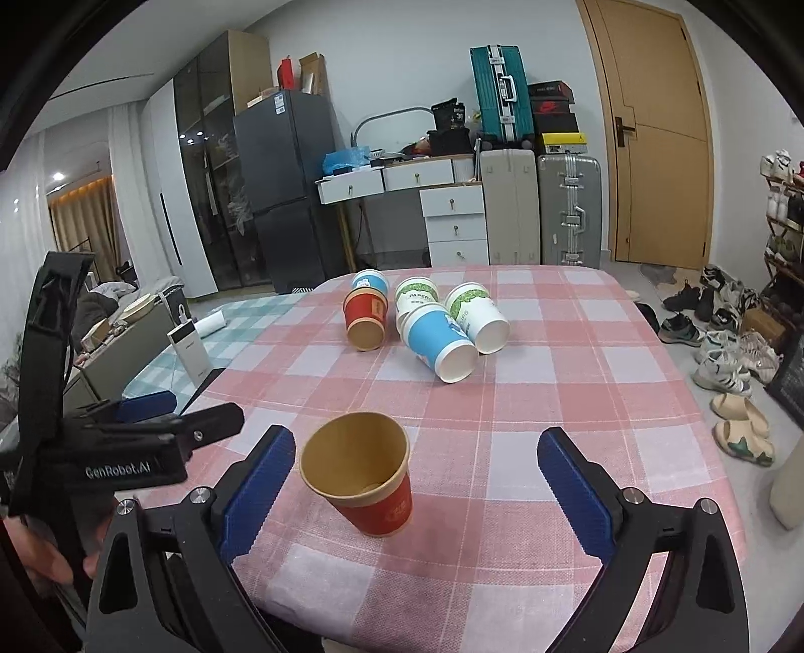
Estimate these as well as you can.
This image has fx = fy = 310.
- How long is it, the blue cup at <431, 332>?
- Approx. 10.2 cm
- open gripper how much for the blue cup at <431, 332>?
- Approx. 5.8 cm
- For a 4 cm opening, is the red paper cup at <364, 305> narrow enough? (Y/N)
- N
